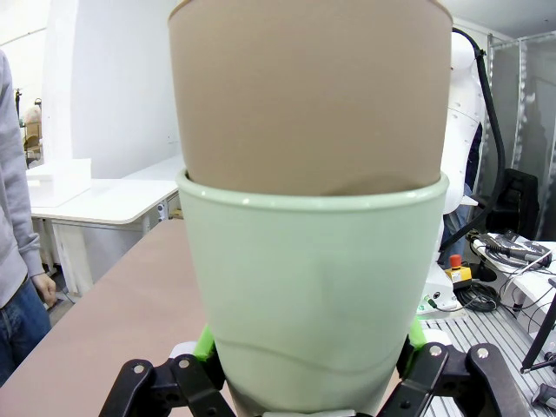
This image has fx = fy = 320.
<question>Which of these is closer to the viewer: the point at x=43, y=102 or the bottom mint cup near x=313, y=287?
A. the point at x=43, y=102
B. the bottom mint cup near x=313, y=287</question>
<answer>B</answer>
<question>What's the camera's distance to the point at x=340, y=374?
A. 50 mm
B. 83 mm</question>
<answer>B</answer>
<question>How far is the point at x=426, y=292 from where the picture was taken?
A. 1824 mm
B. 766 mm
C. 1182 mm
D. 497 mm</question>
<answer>B</answer>
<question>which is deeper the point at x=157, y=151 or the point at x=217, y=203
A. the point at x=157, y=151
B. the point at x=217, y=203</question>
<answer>A</answer>
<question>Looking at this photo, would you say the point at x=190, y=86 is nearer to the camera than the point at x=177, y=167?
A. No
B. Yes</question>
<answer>B</answer>
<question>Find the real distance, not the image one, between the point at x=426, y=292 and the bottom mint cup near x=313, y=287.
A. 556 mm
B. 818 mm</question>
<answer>B</answer>
